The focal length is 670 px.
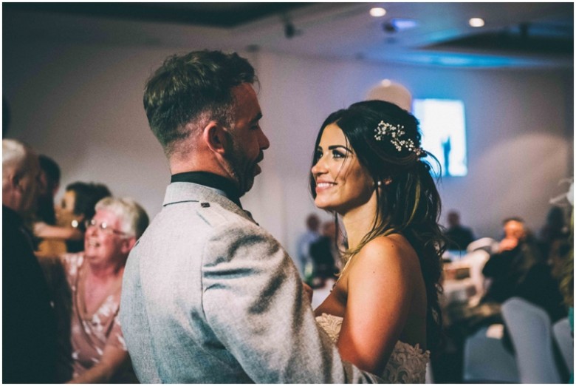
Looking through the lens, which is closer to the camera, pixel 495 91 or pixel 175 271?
pixel 175 271

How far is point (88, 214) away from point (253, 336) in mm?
2479

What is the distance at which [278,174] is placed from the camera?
9.50m

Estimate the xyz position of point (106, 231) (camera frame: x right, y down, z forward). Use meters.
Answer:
(-0.76, 0.16, 2.80)

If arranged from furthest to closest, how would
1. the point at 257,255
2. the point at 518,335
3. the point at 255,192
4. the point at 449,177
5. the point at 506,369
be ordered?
the point at 449,177 > the point at 255,192 > the point at 506,369 > the point at 518,335 > the point at 257,255

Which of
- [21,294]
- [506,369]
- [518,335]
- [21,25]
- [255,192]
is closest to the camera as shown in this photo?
[21,294]

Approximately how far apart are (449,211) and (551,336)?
251 inches

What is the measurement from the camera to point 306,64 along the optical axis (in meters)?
9.72

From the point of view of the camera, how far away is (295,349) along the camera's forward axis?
3.96 feet

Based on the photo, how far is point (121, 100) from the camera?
8664 millimetres

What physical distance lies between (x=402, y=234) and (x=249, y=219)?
1.97ft

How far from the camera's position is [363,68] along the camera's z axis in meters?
10.2

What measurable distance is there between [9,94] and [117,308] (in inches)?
247

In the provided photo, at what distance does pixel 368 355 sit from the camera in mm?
1408

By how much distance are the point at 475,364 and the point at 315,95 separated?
5.17 metres

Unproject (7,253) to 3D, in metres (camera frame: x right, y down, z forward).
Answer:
(-0.97, 0.21, 2.31)

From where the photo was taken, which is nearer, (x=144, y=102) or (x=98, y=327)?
(x=144, y=102)

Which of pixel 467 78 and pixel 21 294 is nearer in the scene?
pixel 21 294

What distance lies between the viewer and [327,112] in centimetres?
988

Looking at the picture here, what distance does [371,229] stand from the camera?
1.82 m

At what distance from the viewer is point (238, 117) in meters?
1.37

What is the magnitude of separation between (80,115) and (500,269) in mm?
5604

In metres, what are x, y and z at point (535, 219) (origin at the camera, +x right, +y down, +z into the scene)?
(4.46, 0.47, 11.96)
